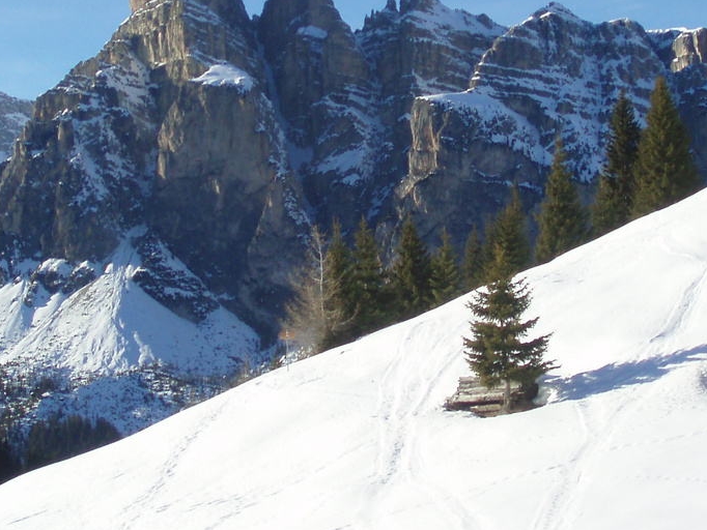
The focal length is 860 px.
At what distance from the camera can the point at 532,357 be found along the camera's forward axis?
2867cm

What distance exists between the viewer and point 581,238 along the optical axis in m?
52.7

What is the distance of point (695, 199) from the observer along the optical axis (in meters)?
43.4

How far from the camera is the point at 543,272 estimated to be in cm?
4175

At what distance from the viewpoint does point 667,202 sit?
5219 centimetres

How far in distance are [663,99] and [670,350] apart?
29052mm

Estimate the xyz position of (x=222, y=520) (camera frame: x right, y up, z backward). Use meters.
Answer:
(-3.81, -7.40, -25.52)

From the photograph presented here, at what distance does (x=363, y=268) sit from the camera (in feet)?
159

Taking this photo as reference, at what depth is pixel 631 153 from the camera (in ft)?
192

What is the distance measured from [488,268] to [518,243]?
445 cm

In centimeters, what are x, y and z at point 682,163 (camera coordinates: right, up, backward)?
(2039, 639, -5321)

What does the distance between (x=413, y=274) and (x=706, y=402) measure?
2943 cm

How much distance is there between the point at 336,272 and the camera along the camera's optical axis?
156ft

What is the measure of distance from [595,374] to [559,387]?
1.32 m

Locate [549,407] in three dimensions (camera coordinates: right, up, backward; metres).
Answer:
(6.20, -4.45, -27.53)

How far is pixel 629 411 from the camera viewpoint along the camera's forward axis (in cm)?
2487
